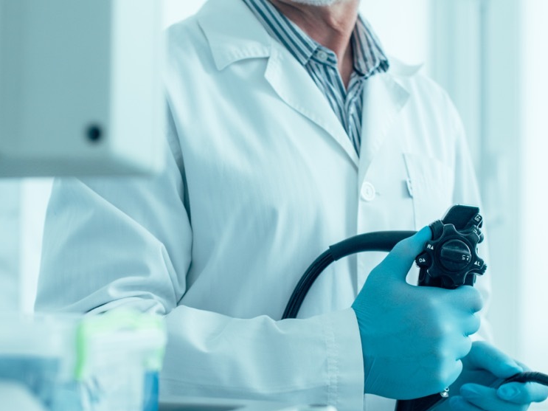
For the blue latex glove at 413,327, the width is 0.13 m.
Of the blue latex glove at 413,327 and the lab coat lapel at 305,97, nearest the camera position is the blue latex glove.
